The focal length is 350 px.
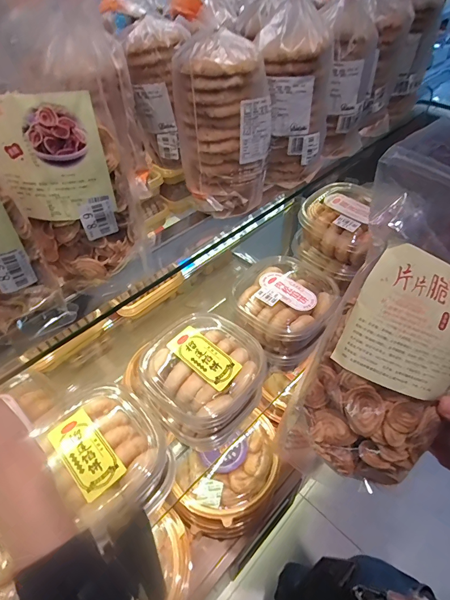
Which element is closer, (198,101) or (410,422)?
(410,422)

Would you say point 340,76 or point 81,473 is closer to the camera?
point 81,473

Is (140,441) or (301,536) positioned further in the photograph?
(301,536)

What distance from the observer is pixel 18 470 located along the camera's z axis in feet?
0.866

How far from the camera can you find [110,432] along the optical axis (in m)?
0.455

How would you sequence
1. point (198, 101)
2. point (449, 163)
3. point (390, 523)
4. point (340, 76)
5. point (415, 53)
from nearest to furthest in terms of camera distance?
point (449, 163) → point (198, 101) → point (340, 76) → point (415, 53) → point (390, 523)

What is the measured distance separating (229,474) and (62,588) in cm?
46.4

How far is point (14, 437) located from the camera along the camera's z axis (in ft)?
0.889

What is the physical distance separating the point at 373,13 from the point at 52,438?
0.777m

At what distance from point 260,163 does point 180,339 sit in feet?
0.905

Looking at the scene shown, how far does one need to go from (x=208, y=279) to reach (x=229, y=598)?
1077 mm

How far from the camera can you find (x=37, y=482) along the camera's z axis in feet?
0.881

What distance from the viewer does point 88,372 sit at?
1082 millimetres

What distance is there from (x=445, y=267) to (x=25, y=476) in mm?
344

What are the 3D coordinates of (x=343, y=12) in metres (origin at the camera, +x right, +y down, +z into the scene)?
(0.160, -0.390, 0.480)

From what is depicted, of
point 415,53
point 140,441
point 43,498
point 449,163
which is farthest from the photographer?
point 415,53

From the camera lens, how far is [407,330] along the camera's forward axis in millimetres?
250

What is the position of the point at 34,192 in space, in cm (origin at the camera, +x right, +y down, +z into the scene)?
(-16.5, -9.3, 30.6)

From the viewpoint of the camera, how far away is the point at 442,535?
3.524 feet

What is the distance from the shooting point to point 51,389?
23.17 inches

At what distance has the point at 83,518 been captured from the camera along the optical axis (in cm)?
38.1

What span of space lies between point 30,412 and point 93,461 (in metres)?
0.198

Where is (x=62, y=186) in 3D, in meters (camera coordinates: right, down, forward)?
(-0.138, -0.097, 0.300)
